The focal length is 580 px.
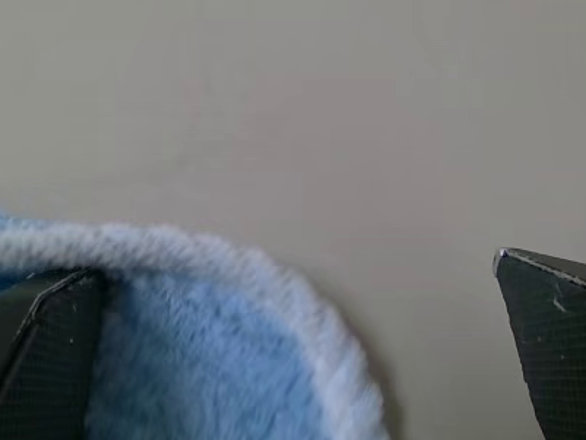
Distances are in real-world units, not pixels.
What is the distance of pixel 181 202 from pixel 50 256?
0.106ft

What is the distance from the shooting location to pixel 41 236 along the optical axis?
0.091 meters

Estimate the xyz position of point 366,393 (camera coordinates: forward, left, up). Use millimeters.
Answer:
(89, -11, -27)

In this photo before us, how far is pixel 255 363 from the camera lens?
3.56 inches

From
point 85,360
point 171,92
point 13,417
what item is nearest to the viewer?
point 13,417

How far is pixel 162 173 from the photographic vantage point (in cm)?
11.9

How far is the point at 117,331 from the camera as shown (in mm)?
92

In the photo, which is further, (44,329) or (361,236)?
(361,236)

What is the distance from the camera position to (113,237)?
94mm

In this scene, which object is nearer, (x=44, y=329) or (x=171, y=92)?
(x=44, y=329)

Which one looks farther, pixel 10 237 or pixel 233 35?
pixel 233 35

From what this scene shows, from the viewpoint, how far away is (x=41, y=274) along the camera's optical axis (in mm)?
88

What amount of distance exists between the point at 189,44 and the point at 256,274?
0.073 metres

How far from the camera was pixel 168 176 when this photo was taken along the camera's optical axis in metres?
0.119

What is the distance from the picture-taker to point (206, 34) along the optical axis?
0.144 m

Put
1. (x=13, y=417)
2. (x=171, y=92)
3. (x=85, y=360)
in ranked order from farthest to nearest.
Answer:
(x=171, y=92)
(x=85, y=360)
(x=13, y=417)

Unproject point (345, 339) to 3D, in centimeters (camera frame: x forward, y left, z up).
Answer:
(9.1, -0.8, -1.9)

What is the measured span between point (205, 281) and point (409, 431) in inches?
1.66

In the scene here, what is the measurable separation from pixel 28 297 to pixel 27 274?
19 mm

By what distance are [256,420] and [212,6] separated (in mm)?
108

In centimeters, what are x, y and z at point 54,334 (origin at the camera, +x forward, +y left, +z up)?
(7.3, 3.1, -1.5)

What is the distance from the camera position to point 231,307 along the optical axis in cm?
9.3

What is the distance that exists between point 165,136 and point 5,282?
4.9 cm
